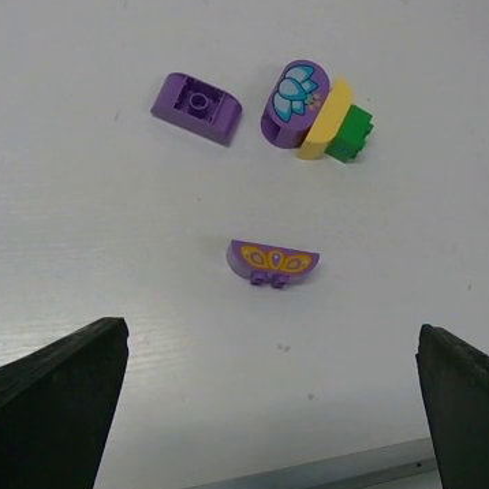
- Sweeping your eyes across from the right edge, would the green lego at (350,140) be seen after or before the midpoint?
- before
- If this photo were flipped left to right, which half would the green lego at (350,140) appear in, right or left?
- left
